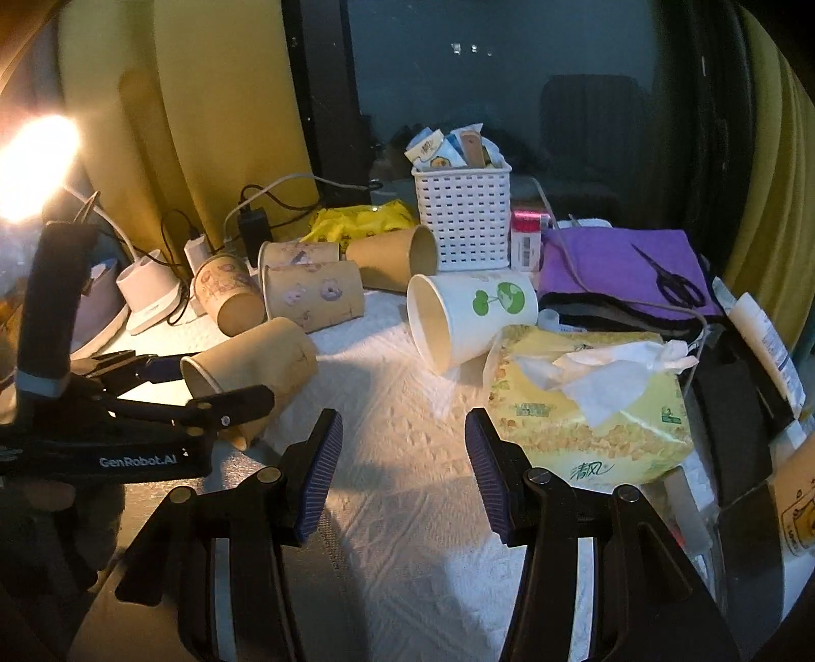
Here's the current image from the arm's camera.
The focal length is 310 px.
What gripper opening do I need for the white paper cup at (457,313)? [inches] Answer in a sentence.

To fit around the white paper cup at (457,313), the fingers should spread 2.2 in.

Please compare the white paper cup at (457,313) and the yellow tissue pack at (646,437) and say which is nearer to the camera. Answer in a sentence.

Looking at the white paper cup at (457,313) and the yellow tissue pack at (646,437), the camera sits closer to the yellow tissue pack.

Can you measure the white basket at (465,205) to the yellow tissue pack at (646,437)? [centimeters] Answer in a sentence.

The direct distance between the white basket at (465,205) and the yellow tissue pack at (646,437) works out to 25.9 cm.

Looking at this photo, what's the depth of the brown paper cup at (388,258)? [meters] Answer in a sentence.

The depth of the brown paper cup at (388,258) is 0.281 m.

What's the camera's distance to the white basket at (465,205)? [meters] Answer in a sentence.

Looking through the camera, the white basket at (465,205) is about 0.291 m away.

